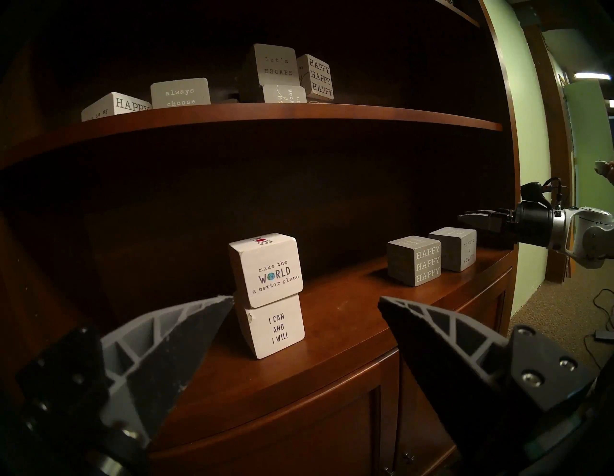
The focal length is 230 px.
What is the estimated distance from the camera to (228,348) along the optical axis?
33.1cm

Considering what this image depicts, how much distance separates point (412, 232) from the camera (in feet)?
2.436

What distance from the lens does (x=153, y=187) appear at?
0.423m

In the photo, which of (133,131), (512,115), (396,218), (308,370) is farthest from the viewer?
(396,218)

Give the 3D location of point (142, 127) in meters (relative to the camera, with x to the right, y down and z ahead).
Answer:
(-0.143, -0.096, 0.183)

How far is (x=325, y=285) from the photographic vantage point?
506mm

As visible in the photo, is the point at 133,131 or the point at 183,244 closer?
the point at 133,131

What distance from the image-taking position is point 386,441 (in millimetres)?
368

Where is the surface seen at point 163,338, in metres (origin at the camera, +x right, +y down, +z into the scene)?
(-0.046, 0.033, 0.070)

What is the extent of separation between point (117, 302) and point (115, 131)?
1.287 feet

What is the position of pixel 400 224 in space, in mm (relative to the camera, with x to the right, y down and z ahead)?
(295, -38, 713)

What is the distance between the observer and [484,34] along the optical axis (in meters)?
0.392

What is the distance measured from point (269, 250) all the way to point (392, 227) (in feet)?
1.698

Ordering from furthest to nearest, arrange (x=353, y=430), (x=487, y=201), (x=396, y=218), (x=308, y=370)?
(x=396, y=218), (x=487, y=201), (x=353, y=430), (x=308, y=370)

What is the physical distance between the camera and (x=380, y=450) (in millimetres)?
364

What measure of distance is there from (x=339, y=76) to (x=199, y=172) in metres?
0.414

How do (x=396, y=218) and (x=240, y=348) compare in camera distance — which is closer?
(x=240, y=348)

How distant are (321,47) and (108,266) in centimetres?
67.2

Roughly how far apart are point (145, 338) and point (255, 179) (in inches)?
18.49

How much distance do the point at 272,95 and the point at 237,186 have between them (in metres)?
0.205

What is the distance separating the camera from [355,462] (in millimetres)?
351

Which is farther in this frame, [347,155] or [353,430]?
[347,155]

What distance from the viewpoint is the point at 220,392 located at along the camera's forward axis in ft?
0.817
